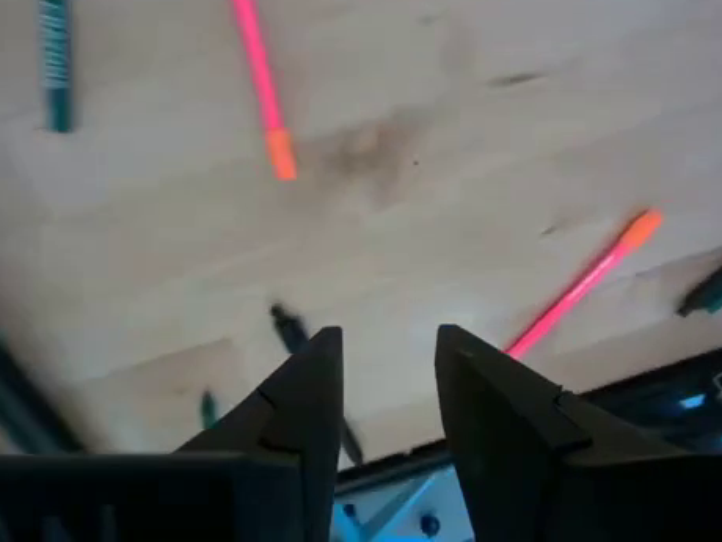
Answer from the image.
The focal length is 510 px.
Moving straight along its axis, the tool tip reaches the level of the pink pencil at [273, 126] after fourteen centimetres.
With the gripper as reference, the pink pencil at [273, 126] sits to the left.
